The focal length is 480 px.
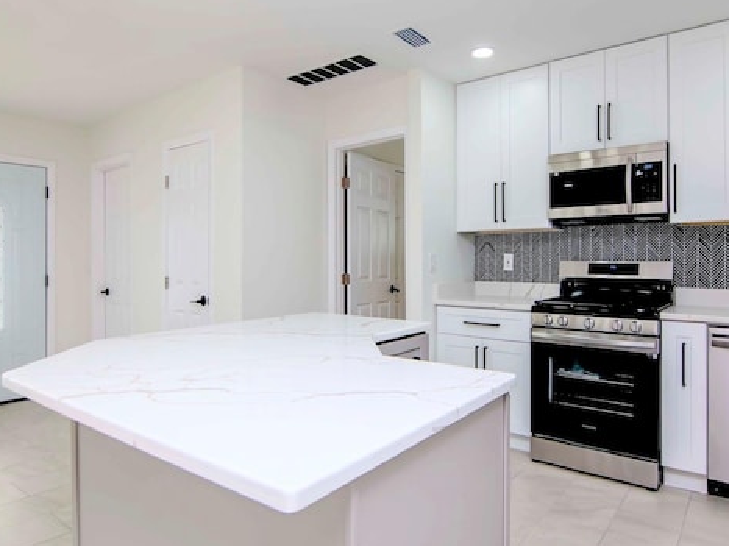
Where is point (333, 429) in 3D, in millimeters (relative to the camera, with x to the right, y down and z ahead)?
(-56, 299, 952)

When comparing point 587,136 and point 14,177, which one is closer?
point 587,136

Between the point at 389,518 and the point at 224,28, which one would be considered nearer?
the point at 389,518

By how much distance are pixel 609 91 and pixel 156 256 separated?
368cm

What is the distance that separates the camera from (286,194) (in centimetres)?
376

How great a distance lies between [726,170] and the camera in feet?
8.31

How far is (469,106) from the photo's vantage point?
3.59 meters

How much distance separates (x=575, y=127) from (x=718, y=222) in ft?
3.40

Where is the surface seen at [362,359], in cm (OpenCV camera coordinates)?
(0, 27, 156)

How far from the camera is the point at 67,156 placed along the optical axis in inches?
198

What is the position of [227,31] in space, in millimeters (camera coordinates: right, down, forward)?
(-800, -1426, 2880)

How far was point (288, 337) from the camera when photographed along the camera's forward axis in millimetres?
1974

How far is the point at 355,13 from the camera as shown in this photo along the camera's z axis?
2.61 metres

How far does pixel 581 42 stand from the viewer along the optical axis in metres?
2.86

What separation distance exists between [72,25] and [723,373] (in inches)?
159

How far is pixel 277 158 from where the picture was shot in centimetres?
368

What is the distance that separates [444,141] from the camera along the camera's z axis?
11.7 ft

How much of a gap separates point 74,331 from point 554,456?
4.63m

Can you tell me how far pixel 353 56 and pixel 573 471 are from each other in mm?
2959

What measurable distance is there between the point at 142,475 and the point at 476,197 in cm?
286

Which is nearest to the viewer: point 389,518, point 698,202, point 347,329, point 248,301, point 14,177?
point 389,518

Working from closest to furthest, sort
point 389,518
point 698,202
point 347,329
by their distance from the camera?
point 389,518 < point 347,329 < point 698,202

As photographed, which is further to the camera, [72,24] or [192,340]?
[72,24]
